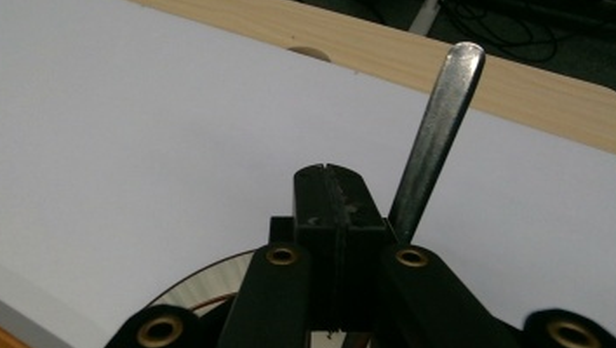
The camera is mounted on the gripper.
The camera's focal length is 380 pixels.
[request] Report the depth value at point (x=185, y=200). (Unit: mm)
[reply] ~210 millimetres
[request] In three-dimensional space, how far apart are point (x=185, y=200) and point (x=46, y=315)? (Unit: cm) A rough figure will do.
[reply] ~8 centimetres
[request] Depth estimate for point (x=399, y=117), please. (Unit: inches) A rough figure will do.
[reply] ~10 inches
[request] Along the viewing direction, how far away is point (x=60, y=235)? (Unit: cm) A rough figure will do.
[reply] ~20 centimetres
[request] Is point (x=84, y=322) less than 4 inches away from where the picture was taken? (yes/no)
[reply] no
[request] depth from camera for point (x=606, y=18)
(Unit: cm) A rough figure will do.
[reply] ~146 centimetres
